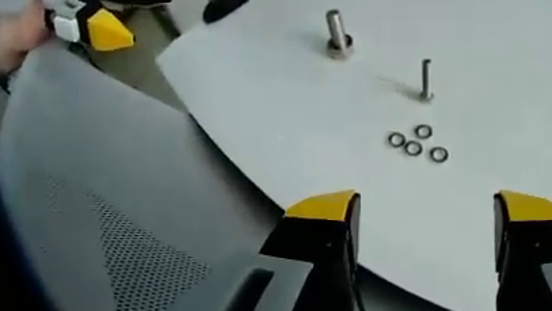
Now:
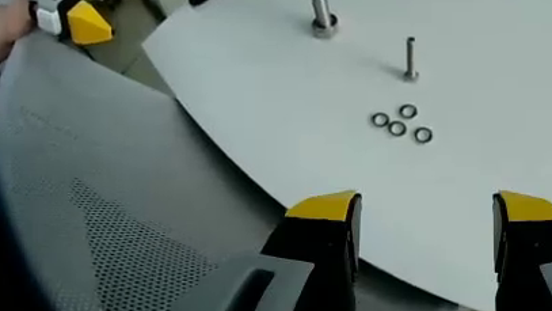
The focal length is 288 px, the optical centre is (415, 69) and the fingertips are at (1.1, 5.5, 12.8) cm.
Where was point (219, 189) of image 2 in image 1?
[232, 205]
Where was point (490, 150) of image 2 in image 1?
[503, 167]
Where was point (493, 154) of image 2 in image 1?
[506, 171]
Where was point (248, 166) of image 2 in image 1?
[263, 183]
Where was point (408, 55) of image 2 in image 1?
[424, 76]
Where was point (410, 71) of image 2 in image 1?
[425, 92]
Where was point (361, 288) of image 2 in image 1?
[373, 303]
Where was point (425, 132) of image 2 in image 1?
[441, 152]
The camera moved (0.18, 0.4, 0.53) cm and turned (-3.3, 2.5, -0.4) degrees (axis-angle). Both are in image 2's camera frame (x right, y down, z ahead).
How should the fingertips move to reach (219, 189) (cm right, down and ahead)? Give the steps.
In image 1: (232, 205)
Lens distortion: too large to triangulate
Depth ~ 23.4 cm
Right of the camera ~ -20.9 cm
Down from the camera ~ 12.8 cm
Offset = (right, down, depth) - fingertips = (-20.9, 12.8, 23.4) - (1.1, 5.5, 12.8) = (-22.0, 7.3, 10.6) cm
If I closed now, would that point be between the fingertips? no
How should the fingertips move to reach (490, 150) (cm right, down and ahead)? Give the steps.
In image 1: (503, 167)
Lens distortion: small
Corrected for the turn = (503, 167) rotated by (3.3, -2.5, 0.4) degrees = (487, 148)
Parallax in x = 487 - 490 = -3 px, too small to triangulate
Depth ~ 27.1 cm
Right of the camera ~ 7.5 cm
Down from the camera ~ 8.0 cm
Offset = (right, down, depth) - fingertips = (7.5, 8.0, 27.1) - (1.1, 5.5, 12.8) = (6.4, 2.5, 14.3) cm
If I closed now, would that point be between the fingertips? no
